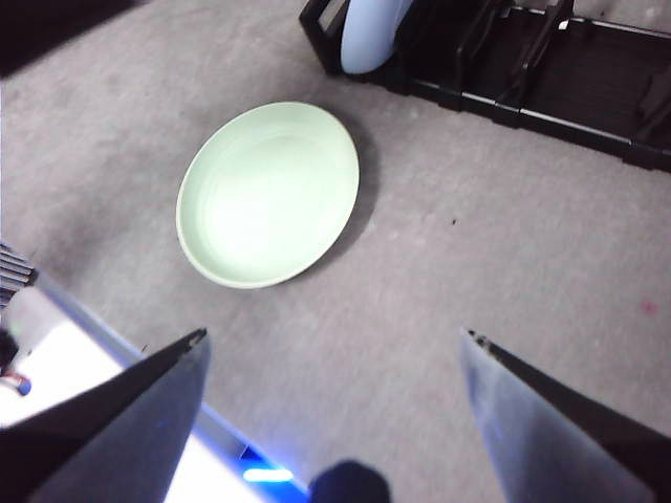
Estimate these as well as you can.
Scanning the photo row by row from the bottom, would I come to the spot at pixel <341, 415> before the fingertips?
Yes.
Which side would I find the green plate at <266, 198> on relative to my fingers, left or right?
Left, no doubt.
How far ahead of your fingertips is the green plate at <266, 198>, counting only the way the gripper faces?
36.3 centimeters more.
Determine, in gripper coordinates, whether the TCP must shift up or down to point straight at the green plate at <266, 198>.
You'd move down.
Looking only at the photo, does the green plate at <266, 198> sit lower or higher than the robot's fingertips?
In the photo, the green plate at <266, 198> appears higher than the robot's fingertips.
